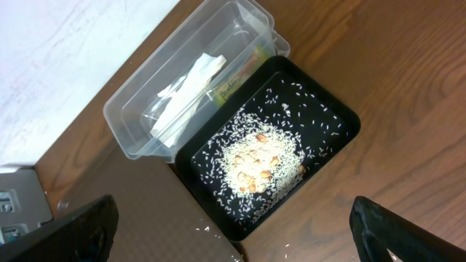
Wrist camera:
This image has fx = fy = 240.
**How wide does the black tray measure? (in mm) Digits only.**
190

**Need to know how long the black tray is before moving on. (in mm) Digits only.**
287

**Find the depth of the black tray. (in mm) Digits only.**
427

